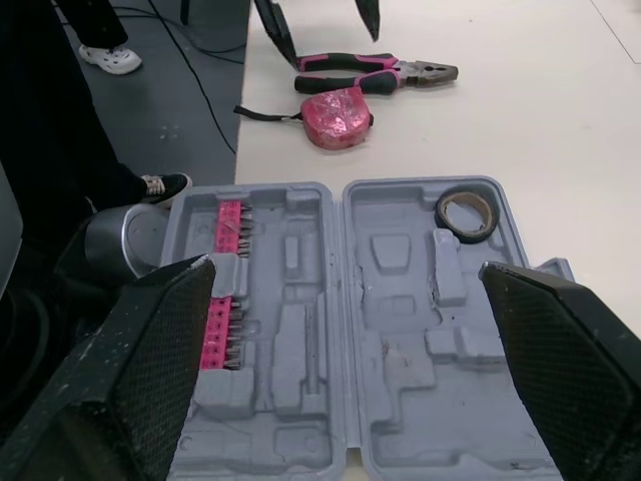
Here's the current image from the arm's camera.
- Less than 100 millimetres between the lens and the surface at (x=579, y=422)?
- yes
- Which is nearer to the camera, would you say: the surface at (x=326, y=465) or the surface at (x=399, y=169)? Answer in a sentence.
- Of the surface at (x=326, y=465) and the surface at (x=399, y=169), the one in front from the camera's view is the surface at (x=326, y=465).
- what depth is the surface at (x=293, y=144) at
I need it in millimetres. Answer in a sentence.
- The surface at (x=293, y=144) lies at roughly 345 millimetres from the camera.
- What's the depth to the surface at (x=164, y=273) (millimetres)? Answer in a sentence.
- In camera coordinates, the surface at (x=164, y=273) has a depth of 81 millimetres.
